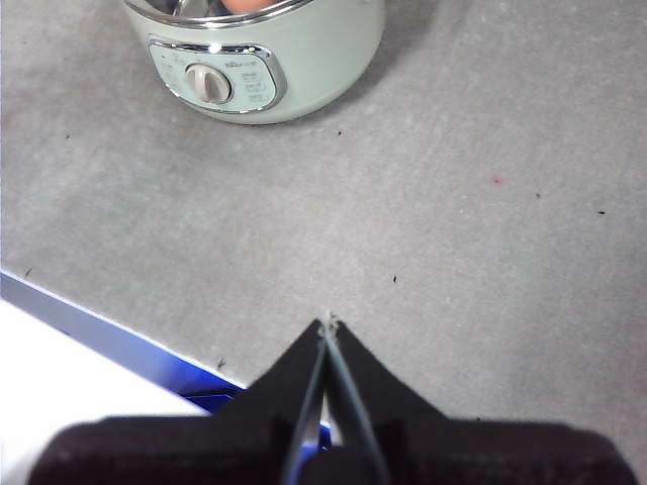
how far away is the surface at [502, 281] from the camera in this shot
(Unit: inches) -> 14.8
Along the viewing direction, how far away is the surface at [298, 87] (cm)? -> 40.8
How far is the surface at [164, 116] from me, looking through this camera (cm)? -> 49.1
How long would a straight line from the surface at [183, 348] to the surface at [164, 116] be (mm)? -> 254
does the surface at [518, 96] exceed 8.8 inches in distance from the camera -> yes
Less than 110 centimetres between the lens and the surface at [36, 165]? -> yes
